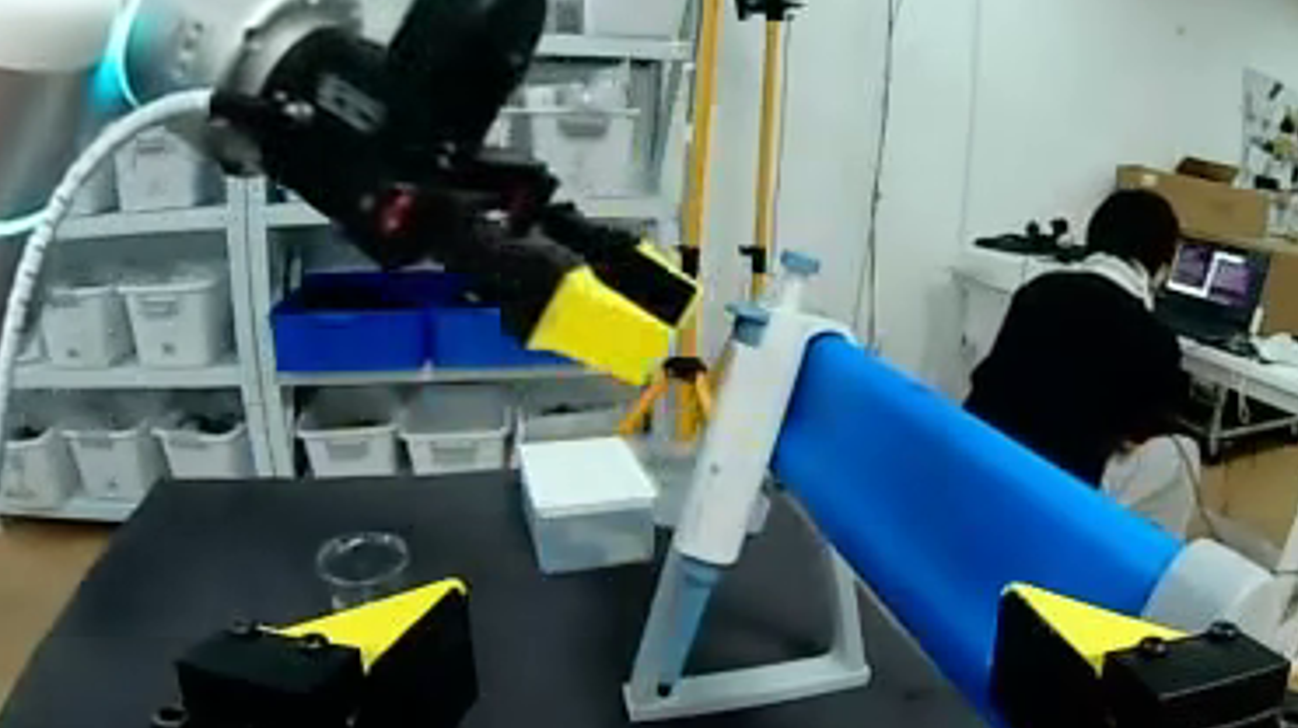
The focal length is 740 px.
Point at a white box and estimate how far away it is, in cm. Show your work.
Location: (589, 502)
Edges: (527, 511), (658, 492)
Apparent size = √((658 - 527)² + (511 - 492)²) = 132 px
Actual size ≈ 10.9 cm
Distance = focal length · actual size / apparent size = 740 · 10.9 / 132 = 61.1 cm
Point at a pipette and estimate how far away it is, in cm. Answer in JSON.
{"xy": [718, 456], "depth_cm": 32.1}
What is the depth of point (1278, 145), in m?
3.439
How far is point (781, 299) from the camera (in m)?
0.319
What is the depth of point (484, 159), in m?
0.284
